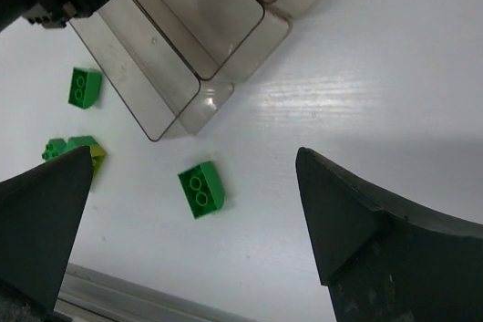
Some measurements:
the green lego seen at 200,181 z distance from camera (millimetres):
346
the green lego seen at 200,181 width estimate (millimetres):
38
